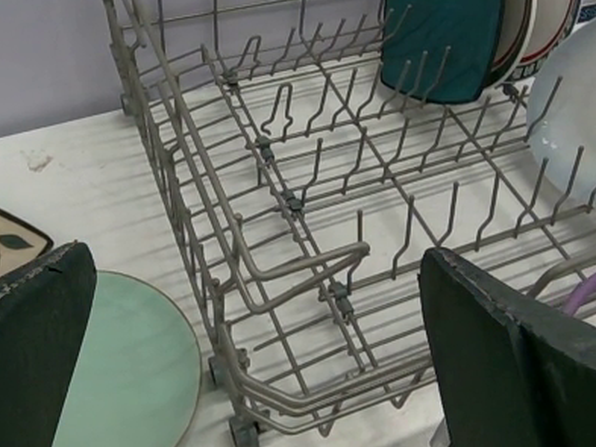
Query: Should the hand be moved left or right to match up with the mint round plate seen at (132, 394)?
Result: left
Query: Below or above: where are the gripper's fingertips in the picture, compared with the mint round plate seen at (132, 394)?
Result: above
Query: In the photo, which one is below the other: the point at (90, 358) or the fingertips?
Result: the point at (90, 358)
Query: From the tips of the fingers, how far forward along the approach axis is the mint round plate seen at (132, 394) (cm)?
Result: 9.3
